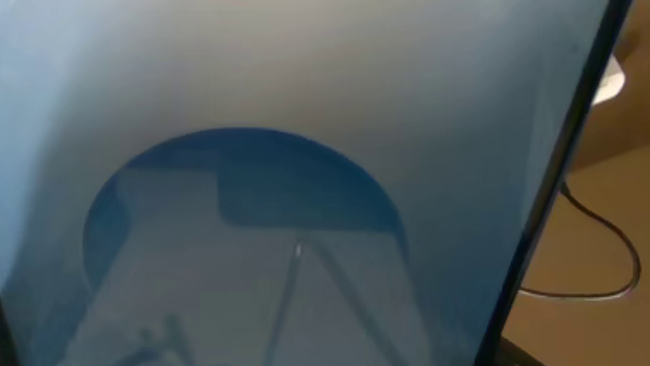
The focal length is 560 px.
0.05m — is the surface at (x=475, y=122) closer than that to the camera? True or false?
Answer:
false
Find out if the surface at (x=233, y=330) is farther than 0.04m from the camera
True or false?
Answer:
true
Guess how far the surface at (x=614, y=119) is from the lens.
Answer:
0.66m
